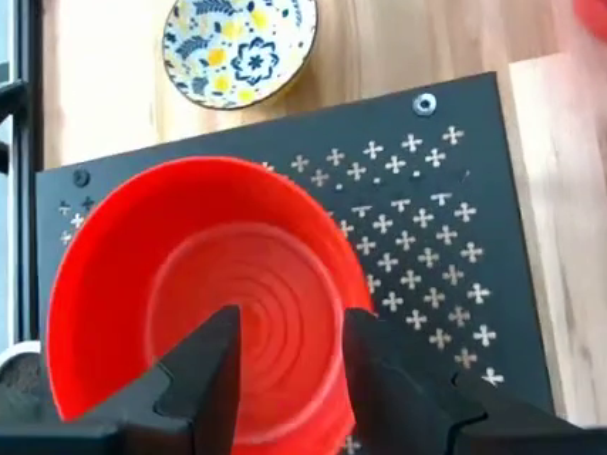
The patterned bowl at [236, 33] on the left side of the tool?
yes
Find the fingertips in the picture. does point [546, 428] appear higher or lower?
lower
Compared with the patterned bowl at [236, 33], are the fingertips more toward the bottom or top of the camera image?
bottom
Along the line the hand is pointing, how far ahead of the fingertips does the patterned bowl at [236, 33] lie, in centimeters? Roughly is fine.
32
